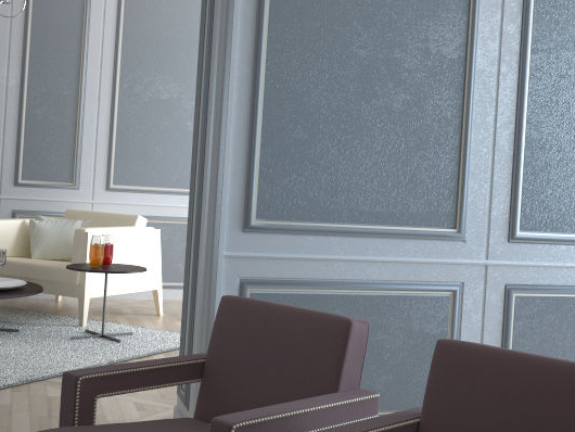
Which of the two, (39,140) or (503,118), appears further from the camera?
(39,140)

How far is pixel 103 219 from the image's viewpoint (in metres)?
6.21

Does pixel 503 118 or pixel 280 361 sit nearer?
pixel 280 361

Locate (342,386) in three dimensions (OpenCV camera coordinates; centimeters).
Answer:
(12, 38, 217)

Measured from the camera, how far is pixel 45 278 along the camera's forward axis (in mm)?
5673

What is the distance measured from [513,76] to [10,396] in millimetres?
2315

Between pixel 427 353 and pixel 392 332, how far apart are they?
0.16 m

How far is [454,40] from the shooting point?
134 inches

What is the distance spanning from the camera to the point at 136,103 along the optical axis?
6743mm

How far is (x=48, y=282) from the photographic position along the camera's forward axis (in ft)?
18.7

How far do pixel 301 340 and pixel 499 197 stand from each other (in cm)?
149

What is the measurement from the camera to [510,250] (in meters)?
3.52

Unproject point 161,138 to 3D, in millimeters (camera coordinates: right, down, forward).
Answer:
(-874, -543, 6802)

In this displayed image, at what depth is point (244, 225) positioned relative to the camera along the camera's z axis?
128 inches

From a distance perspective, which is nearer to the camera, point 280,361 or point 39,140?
point 280,361

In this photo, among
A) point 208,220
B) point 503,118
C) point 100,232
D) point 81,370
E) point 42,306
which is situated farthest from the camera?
point 42,306

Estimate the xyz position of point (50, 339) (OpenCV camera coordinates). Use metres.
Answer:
(-1.21, 0.63, 5.12)

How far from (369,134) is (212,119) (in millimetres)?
552

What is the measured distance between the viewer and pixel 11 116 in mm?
6541

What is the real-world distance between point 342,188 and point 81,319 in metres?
2.67

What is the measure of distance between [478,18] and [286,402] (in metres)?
1.78

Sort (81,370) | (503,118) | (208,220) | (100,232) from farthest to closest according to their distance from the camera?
(100,232)
(503,118)
(208,220)
(81,370)

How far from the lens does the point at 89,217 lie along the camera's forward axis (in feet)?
20.6
